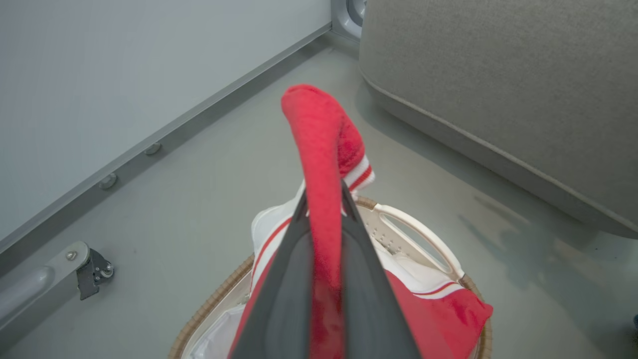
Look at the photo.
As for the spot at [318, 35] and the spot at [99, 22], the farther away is the spot at [318, 35].
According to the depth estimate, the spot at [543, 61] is 25.5 cm from the camera.
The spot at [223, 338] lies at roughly 26.0 cm from the camera.
